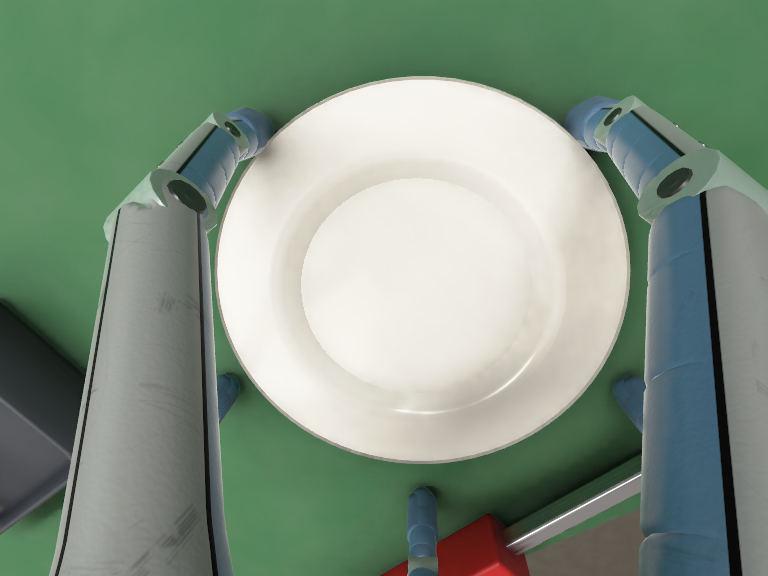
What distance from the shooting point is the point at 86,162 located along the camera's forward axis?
15.9cm

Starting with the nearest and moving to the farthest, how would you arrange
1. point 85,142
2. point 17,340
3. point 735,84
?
point 735,84 → point 85,142 → point 17,340

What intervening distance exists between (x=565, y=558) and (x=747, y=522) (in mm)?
1639

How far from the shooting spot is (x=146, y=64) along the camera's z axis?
145 mm

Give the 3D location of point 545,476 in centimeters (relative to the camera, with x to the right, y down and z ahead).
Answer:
(8.1, 9.5, 19.9)

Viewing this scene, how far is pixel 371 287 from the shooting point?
164 millimetres

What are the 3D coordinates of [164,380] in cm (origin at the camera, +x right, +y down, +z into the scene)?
(-2.6, 1.1, 4.6)

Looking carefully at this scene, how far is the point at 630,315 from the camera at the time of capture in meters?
0.165

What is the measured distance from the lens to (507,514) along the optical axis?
21.0cm

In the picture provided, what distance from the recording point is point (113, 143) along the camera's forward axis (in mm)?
156

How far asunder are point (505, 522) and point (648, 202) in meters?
0.202

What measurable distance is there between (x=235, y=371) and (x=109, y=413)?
0.155m

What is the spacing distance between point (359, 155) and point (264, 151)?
0.110 feet

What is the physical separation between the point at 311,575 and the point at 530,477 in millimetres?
147

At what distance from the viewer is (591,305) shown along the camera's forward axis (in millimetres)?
151

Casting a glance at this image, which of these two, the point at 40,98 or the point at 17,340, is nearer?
the point at 40,98

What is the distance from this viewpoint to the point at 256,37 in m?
0.139

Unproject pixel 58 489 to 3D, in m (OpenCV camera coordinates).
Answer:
(-0.147, 0.091, 0.178)

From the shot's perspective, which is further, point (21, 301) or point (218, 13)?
point (21, 301)

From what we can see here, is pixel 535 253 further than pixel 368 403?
No

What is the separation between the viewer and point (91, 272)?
17.7cm

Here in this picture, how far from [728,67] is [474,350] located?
0.132 meters

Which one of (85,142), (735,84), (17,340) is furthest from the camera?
(17,340)
